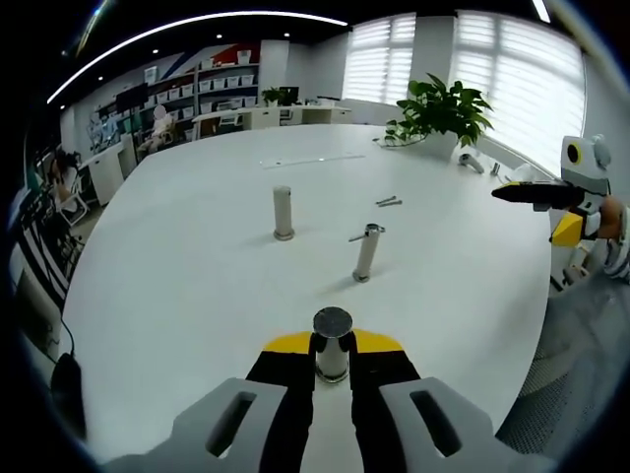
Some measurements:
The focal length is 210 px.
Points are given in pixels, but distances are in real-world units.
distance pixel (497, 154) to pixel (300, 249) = 245 cm
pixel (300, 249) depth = 24 cm
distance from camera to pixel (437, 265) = 24 cm
